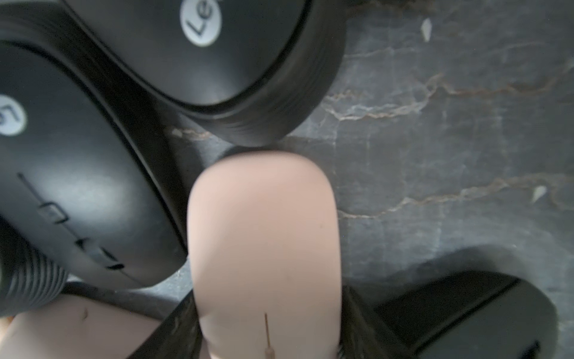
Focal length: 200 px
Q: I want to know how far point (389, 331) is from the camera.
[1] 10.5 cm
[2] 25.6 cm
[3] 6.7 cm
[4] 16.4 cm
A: 3
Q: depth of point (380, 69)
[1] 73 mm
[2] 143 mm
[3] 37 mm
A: 1
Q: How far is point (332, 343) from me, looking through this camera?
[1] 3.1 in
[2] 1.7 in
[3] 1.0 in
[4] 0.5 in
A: 1
